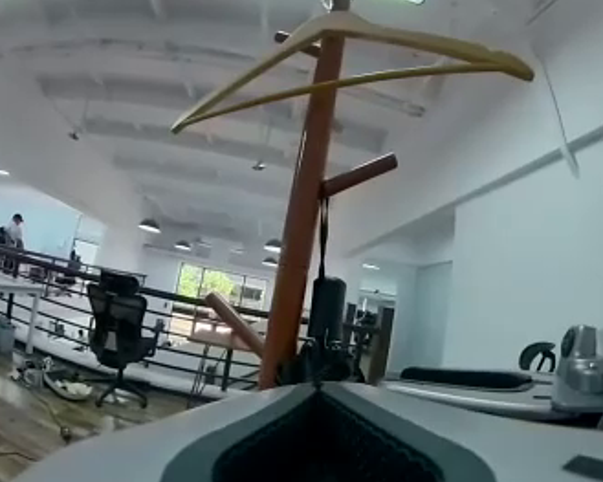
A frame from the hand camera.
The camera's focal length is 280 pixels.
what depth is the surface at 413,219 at about 2664 mm
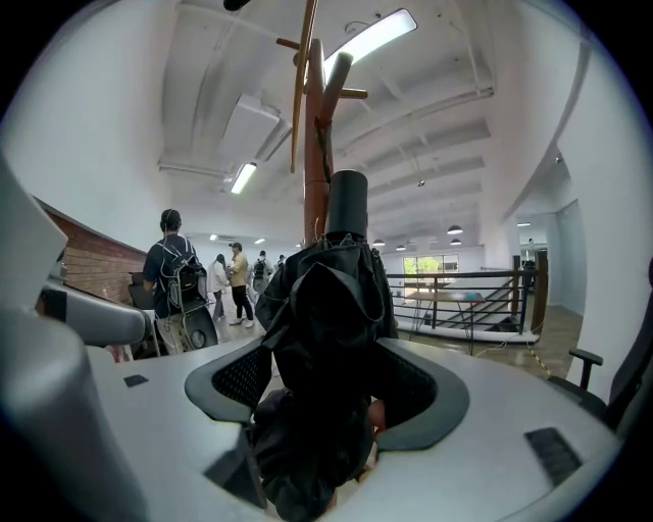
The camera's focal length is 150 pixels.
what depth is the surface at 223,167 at about 2235 mm
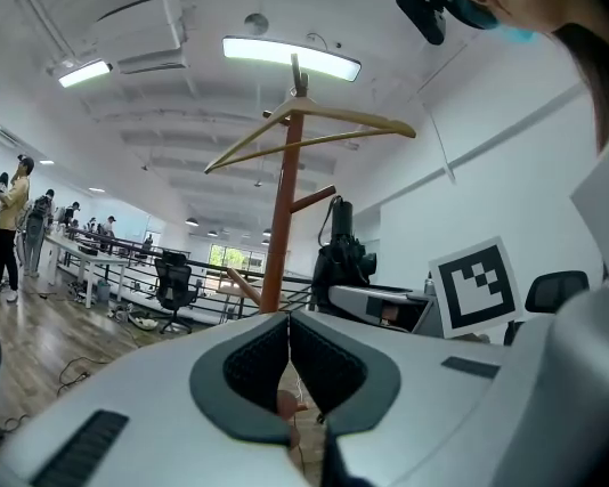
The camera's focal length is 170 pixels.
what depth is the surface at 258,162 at about 3492 mm
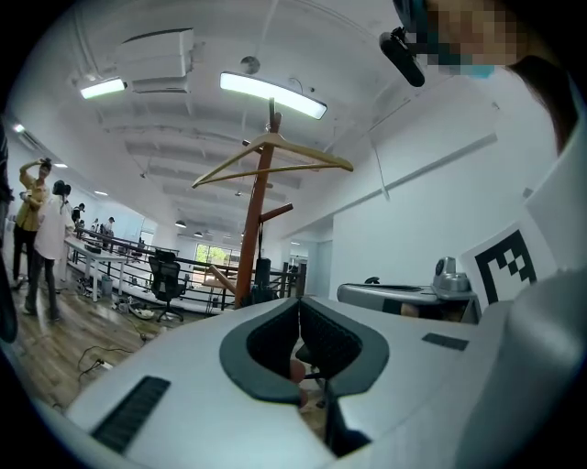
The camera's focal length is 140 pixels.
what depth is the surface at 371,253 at about 1500 mm
